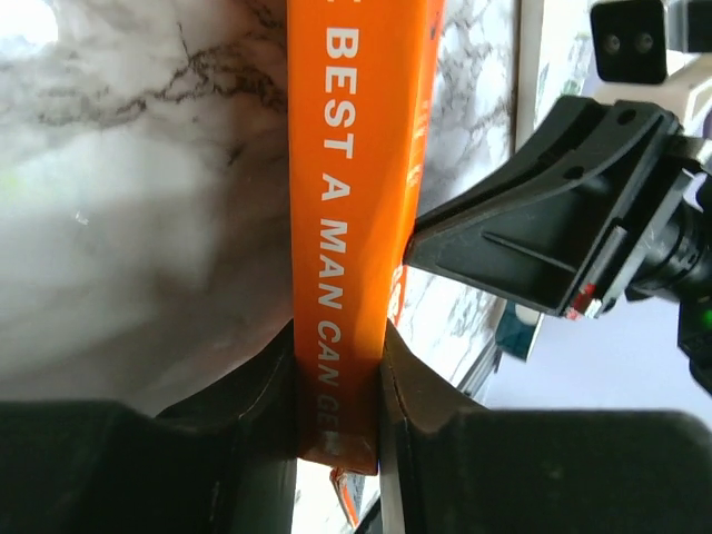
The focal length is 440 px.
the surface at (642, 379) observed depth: 27.6 inches
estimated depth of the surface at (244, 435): 2.6 inches
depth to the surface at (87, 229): 3.6 inches
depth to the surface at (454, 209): 8.0 inches
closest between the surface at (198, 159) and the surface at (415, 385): The surface at (415, 385)
